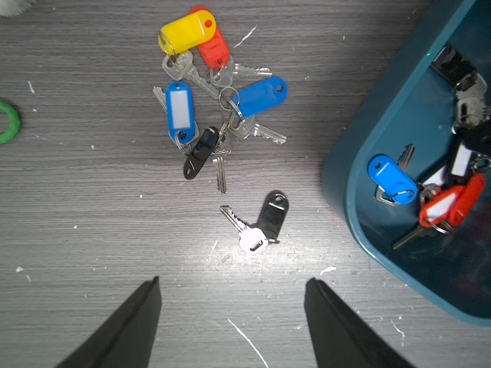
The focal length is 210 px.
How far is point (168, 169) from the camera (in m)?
0.187
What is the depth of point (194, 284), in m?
0.201
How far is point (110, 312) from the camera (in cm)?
20.4
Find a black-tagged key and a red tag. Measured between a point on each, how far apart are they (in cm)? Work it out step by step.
Black-tagged key: at (203, 148), depth ≈ 17.1 cm
Red tag: at (214, 50), depth ≈ 16.9 cm
Gap across the image ≈ 7.6 cm
Depth gap = 17.1 - 16.9 = 0.2 cm
Distance = √(gap across the image² + depth gap²) = √(7.6² + 0.2²) = 7.6 cm
